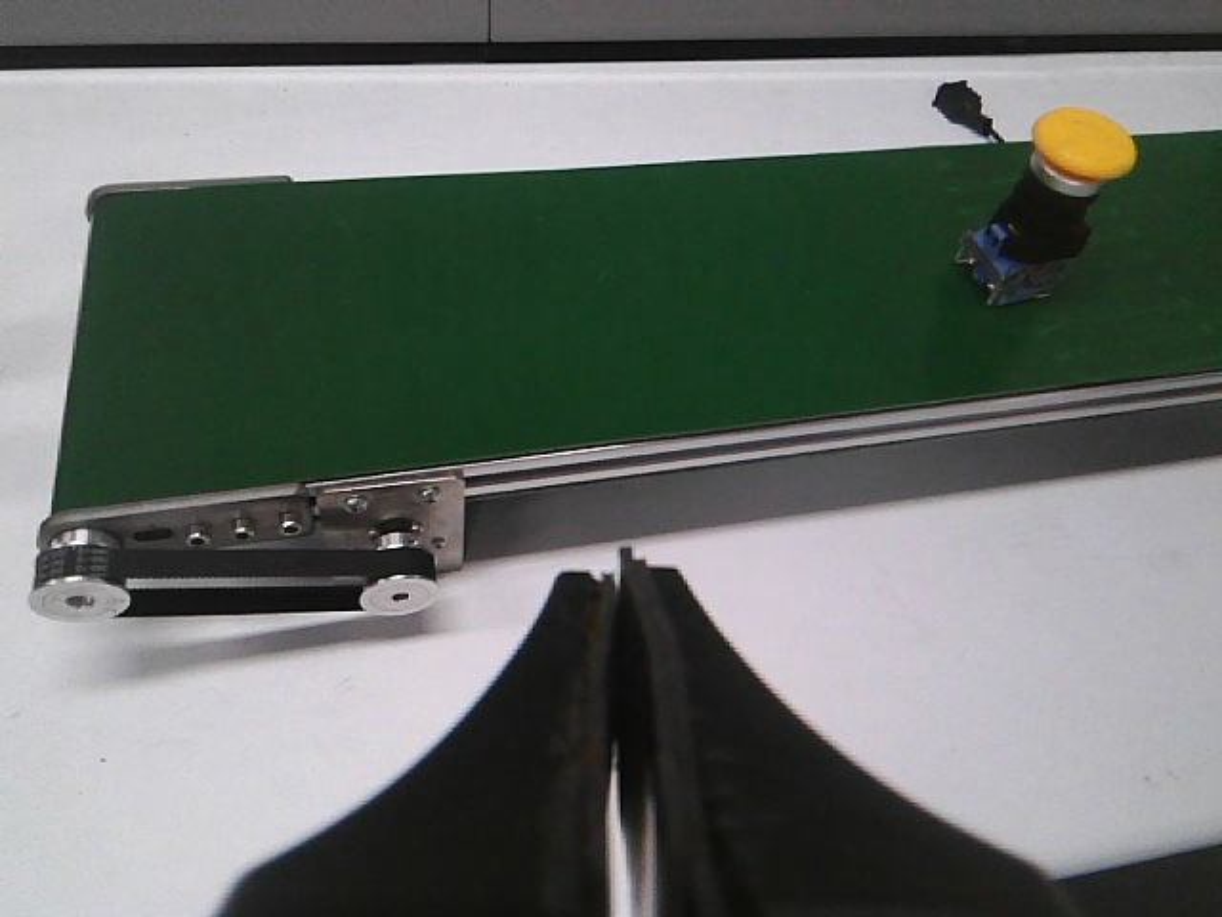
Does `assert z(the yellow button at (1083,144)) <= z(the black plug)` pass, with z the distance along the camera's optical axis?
Yes.
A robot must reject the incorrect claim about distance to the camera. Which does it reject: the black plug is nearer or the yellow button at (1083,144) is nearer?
The black plug is nearer.
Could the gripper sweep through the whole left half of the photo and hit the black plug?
No.
